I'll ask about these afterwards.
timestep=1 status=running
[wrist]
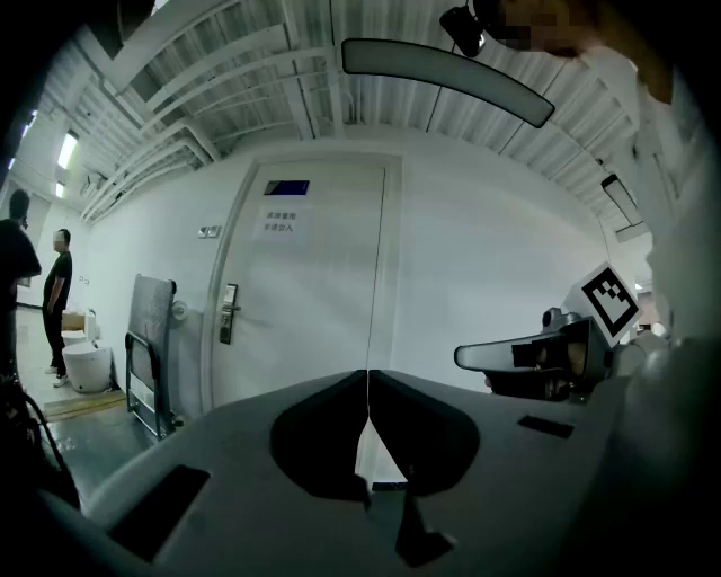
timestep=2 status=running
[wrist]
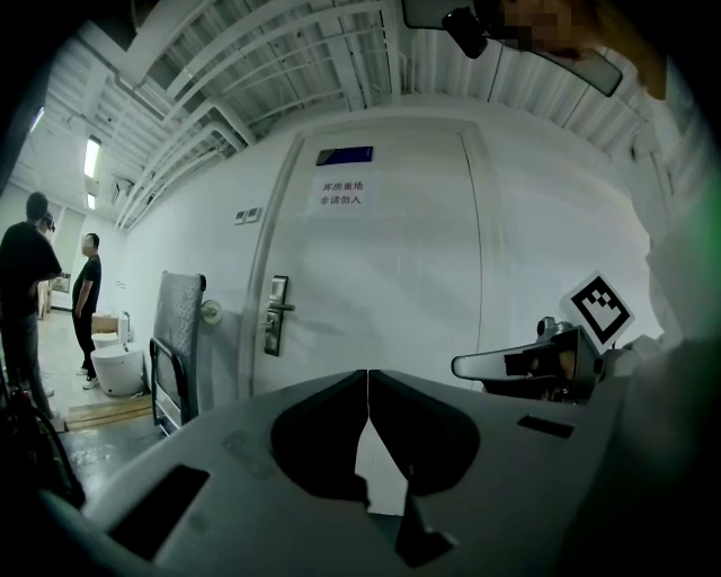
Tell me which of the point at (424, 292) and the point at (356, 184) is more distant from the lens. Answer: point at (356, 184)
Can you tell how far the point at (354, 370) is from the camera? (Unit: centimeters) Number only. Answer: 56.3
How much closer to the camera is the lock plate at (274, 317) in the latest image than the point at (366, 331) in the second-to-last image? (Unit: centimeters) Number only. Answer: 15.2
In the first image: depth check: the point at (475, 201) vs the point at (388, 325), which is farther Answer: point at (475, 201)
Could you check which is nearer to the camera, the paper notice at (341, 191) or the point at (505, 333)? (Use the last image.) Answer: point at (505, 333)
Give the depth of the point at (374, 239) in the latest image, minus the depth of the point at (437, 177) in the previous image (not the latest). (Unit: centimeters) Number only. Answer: -31.8
